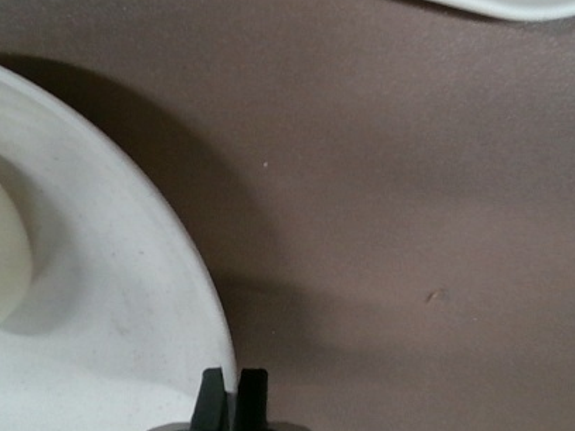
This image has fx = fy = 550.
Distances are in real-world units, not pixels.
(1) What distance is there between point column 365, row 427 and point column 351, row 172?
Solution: I get 8.9 centimetres.
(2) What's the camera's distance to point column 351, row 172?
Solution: It's roughly 15.6 centimetres from the lens.
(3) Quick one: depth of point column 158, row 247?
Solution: 16.0 centimetres, roughly.
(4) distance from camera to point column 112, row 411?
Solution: I'd say 18.6 centimetres.
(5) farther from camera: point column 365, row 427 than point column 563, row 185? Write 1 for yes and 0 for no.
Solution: 1
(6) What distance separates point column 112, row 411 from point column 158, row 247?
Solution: ~6.7 centimetres
